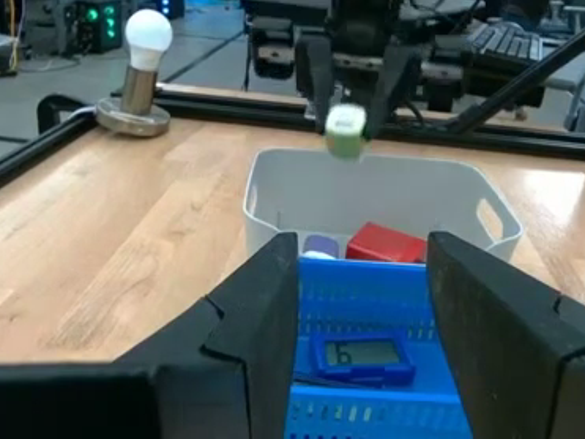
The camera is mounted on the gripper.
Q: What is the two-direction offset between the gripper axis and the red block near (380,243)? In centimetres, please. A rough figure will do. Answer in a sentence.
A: The alignment correction needed for the red block near (380,243) in the gripper's own frame is 4cm to the right and 15cm down.
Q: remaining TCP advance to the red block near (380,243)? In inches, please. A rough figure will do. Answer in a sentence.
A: Along where the gripper points, the separation between its tips and the red block near (380,243) is 11in.
